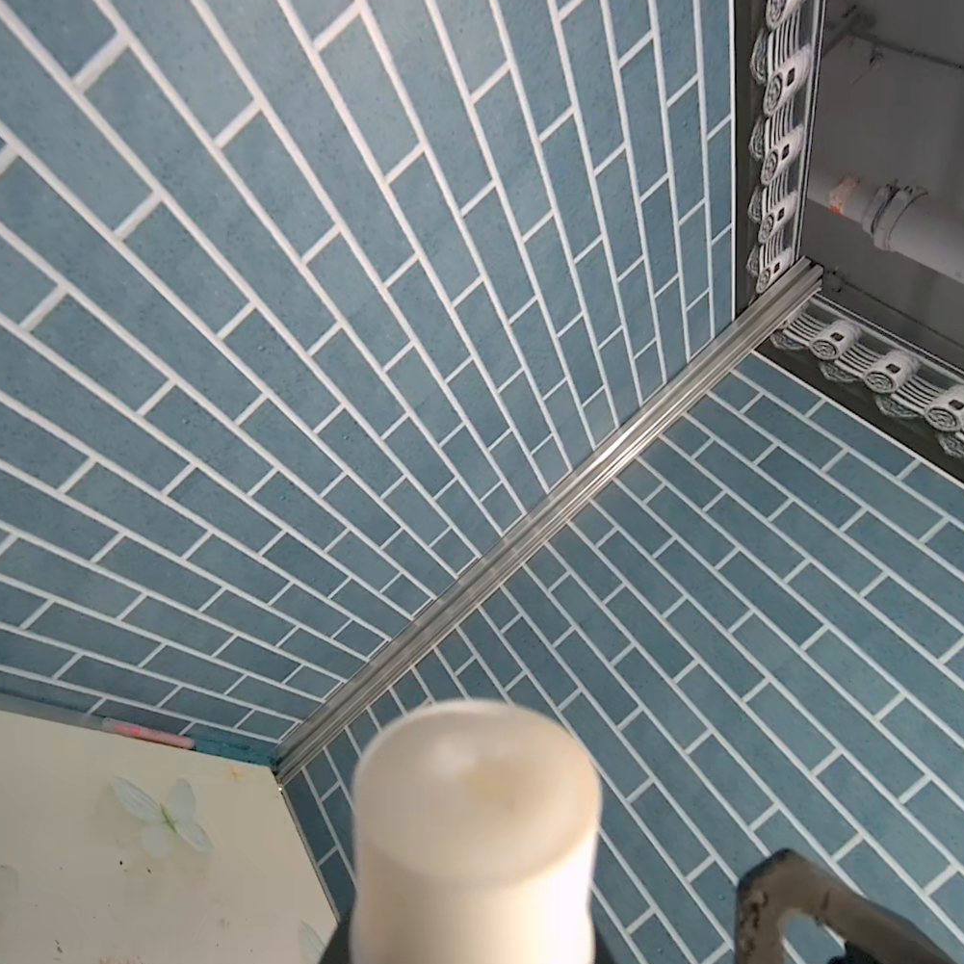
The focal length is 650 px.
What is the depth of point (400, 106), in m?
0.452
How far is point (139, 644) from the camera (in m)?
0.637
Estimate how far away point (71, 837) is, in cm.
51.7
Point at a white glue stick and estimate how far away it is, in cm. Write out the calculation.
Position in the image: (475, 779)
Opposite edges: (357, 888), (589, 894)
Size in pixels = √((589 − 357)² + (894 − 888)²) = 232 px
Real size ≈ 2.2 cm
Depth = focal length × real size / size in pixels = 650 × 2.2 / 232 = 6.2 cm
